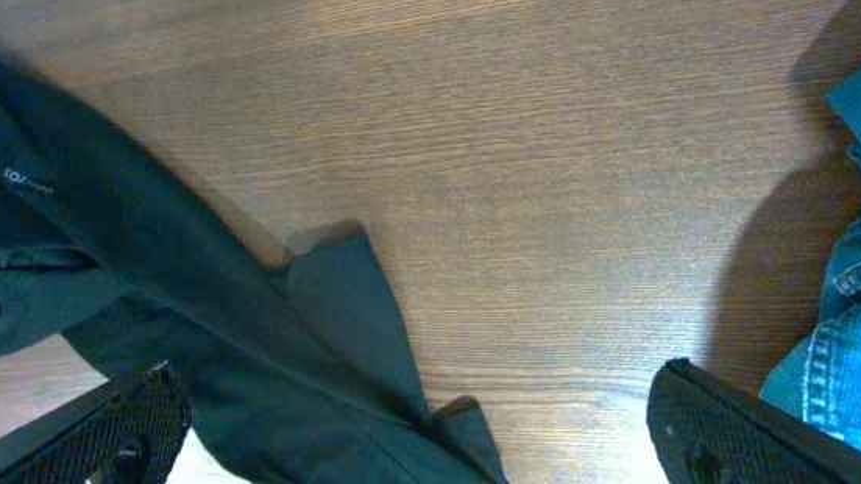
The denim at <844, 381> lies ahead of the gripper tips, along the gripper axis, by 12 cm.
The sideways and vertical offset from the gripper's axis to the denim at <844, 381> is 21 cm right and 12 cm down.
